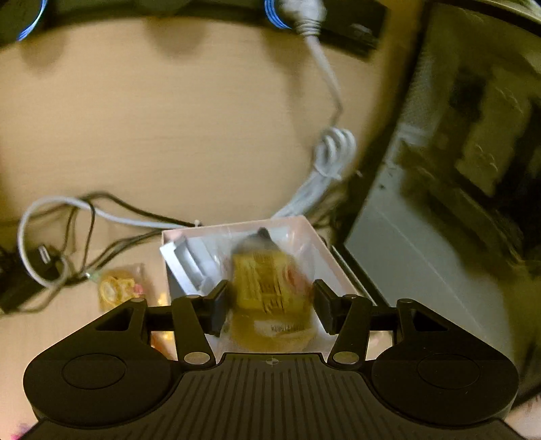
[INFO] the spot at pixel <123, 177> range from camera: 26.6 cm
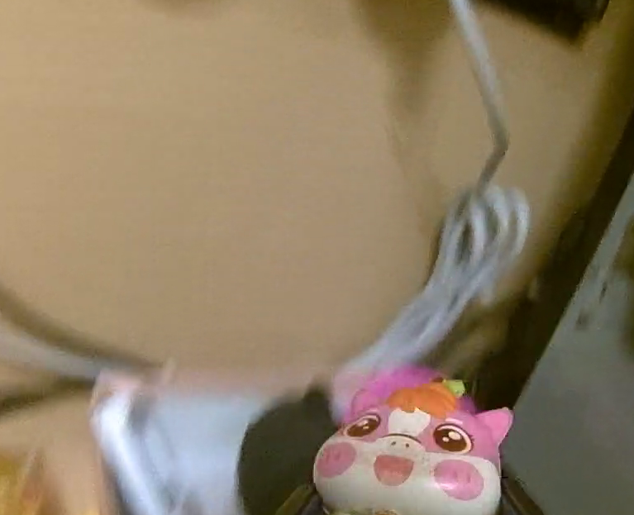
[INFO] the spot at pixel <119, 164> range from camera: 31.2 cm
